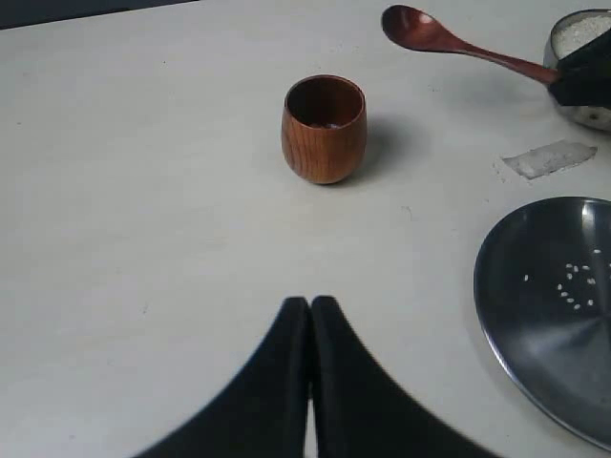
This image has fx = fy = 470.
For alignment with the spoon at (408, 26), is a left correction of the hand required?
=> No
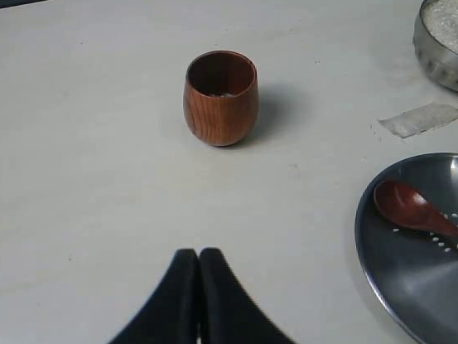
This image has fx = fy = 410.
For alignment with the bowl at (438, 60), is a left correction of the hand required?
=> No
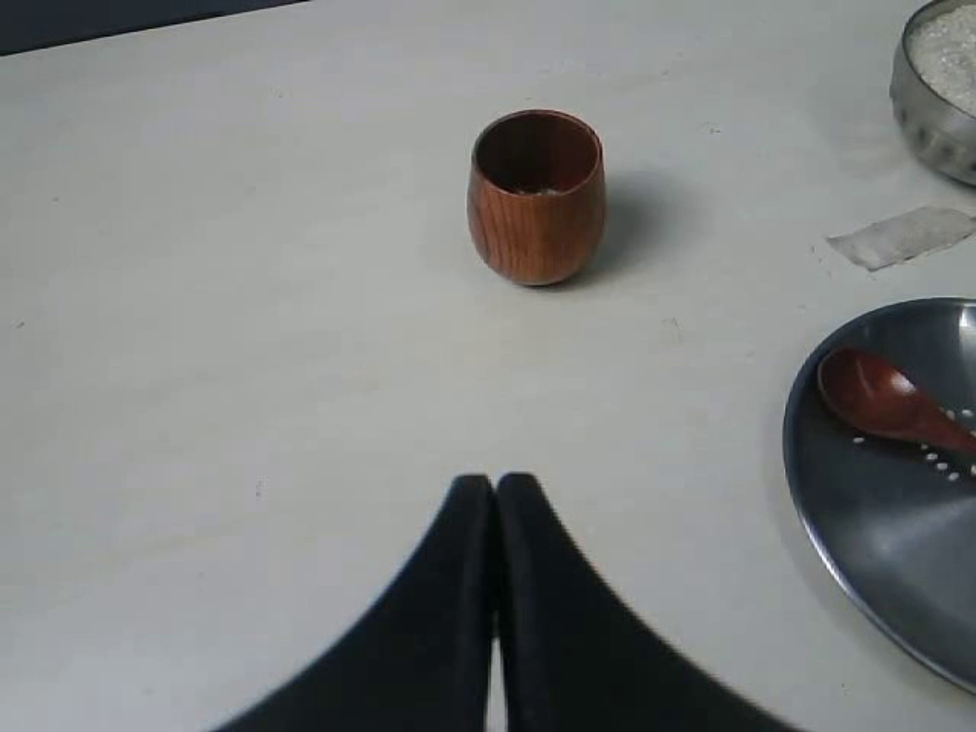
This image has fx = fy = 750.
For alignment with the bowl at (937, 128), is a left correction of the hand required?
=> No
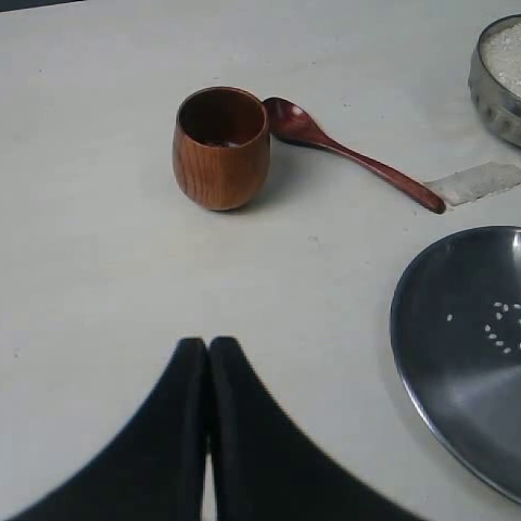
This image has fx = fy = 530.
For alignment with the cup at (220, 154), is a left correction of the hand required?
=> No
